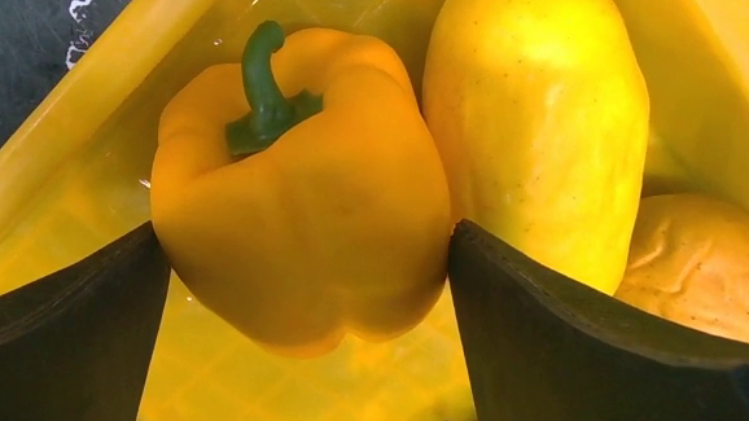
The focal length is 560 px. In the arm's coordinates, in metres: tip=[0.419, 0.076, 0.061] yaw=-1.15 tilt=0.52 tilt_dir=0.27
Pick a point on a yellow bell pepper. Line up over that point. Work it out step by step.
Yellow bell pepper: pixel (299, 197)
Where the gripper would land: (284, 223)
Error right in the picture ≈ 0.001 m
Error up in the picture ≈ 0.022 m
Picture right, in the arm's axes = (cos(yaw), sin(yaw)) = (cos(-1.15), sin(-1.15)) = (0.408, -0.913)
Picture up, in the arm's axes = (-sin(yaw), cos(yaw)) = (0.913, 0.408)
Move = error right · picture right + error up · picture up = 0.001 · (0.408, -0.913) + 0.022 · (0.913, 0.408) = (0.020, 0.008) m
New position = tip + move = (0.419, 0.076) + (0.020, 0.008) = (0.439, 0.084) m
Length of the move = √(0.020² + 0.008²) = 0.022 m
Already lined up (within 0.02 m)? 0.022 ≥ 0.02, so no
